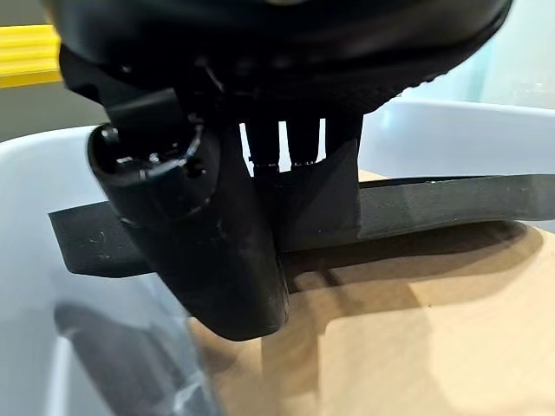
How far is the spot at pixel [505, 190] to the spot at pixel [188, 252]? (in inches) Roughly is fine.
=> 6 in.
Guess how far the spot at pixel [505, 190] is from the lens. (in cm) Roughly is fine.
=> 13 cm.
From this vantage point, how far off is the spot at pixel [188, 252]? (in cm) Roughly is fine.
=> 6 cm.
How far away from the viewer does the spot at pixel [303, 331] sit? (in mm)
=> 101 mm.
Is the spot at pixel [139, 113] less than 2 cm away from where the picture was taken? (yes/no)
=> No.
